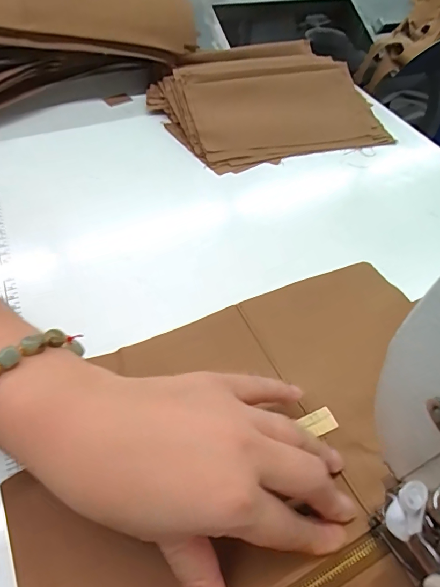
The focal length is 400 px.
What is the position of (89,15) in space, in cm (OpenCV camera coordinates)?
(-15.3, -32.6, 46.2)

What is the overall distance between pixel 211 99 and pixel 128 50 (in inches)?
4.66

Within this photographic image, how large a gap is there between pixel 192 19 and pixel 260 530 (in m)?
0.542

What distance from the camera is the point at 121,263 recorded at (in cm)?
50.7

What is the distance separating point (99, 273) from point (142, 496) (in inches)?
15.02

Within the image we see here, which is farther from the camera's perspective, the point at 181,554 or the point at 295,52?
the point at 295,52

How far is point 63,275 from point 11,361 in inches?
13.09

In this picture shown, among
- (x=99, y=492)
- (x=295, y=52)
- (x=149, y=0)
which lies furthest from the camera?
(x=295, y=52)

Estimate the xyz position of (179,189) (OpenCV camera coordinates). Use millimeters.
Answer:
(-46, -118, 448)

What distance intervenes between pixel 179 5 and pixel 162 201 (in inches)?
9.29

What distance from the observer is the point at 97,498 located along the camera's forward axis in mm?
169

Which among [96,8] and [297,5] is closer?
[96,8]

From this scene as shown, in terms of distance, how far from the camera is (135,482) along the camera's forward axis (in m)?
0.168

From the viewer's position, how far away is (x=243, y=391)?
219 millimetres

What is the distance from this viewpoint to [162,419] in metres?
0.184

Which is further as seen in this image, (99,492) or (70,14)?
(70,14)

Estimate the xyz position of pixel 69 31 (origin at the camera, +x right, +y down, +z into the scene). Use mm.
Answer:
(-174, -304, 458)

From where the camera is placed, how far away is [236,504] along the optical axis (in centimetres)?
16.4

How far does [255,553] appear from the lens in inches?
8.01

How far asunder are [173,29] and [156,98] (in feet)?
0.291

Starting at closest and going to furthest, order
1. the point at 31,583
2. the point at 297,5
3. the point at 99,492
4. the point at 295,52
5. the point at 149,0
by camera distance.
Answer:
the point at 99,492
the point at 31,583
the point at 149,0
the point at 295,52
the point at 297,5

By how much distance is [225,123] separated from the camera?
440 millimetres

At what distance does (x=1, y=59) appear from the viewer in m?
0.427
